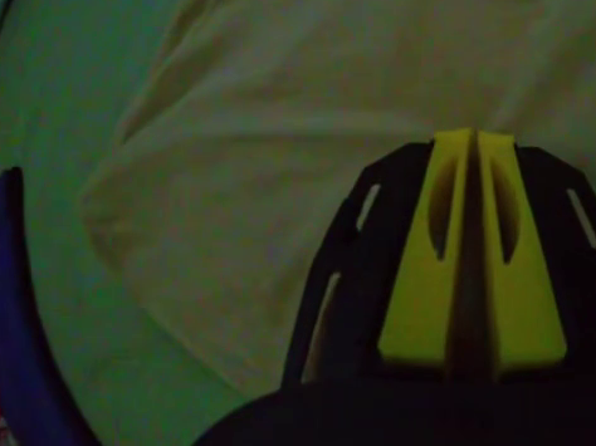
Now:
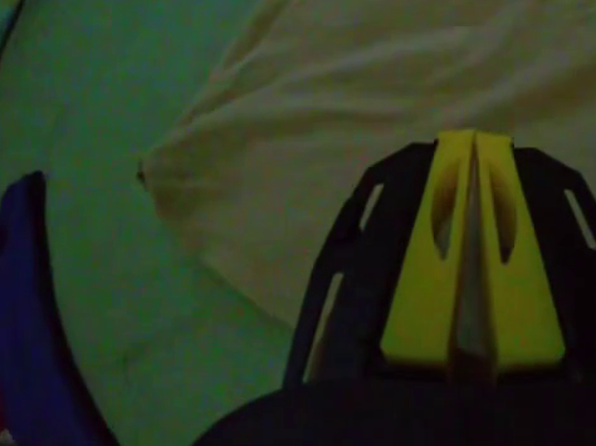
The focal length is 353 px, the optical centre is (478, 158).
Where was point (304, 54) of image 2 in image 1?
[249, 49]
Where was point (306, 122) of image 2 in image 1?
[244, 139]
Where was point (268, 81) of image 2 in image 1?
[209, 83]
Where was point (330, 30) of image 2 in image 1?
[279, 18]
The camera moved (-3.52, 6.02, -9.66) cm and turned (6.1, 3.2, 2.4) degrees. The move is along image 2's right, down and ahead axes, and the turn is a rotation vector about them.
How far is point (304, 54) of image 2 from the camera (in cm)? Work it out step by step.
In image 1: (249, 49)
Lens distortion: too large to triangulate
Depth by eye ≈ 39.0 cm
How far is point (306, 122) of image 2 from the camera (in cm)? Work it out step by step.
In image 1: (244, 139)
Lens distortion: too large to triangulate
Depth by eye ≈ 36.1 cm
